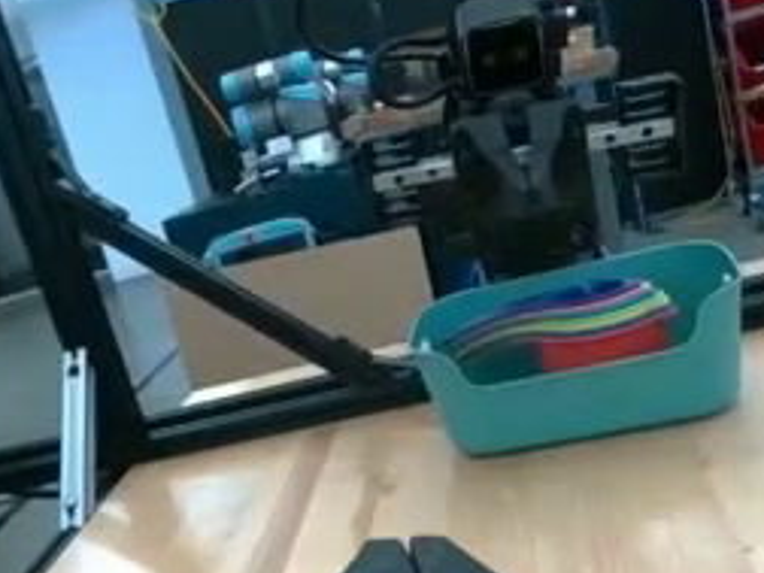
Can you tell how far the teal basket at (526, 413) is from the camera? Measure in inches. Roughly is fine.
23 inches
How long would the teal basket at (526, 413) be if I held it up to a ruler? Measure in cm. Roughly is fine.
18 centimeters
